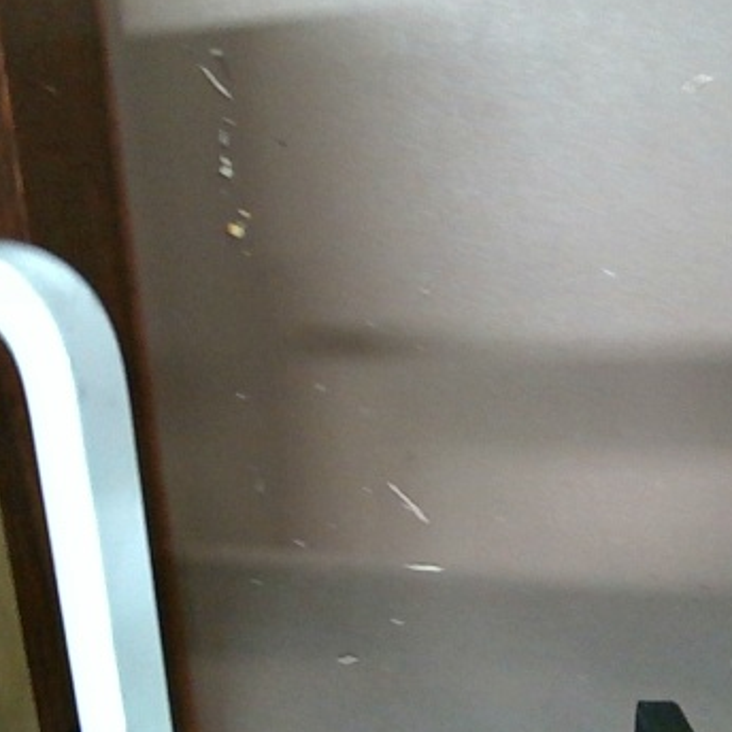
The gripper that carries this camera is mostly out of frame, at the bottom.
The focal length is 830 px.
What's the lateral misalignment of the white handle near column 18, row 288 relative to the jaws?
My estimate is 5.0cm left.
